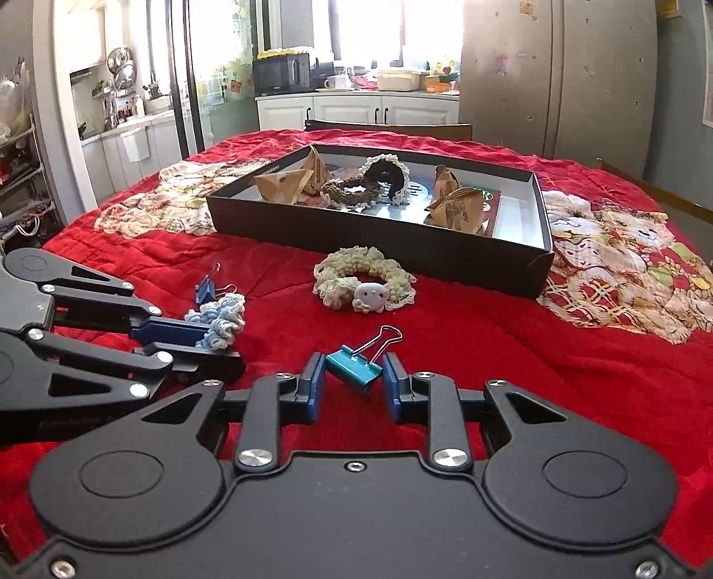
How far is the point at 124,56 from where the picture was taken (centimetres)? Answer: around 237.1 cm
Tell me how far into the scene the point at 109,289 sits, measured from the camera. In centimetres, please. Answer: around 15.0 cm
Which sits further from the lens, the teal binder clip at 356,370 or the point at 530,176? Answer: the point at 530,176
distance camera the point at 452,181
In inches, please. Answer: around 12.1 in
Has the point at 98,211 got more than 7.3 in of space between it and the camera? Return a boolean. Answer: true
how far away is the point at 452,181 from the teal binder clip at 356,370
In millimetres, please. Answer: around 229 mm
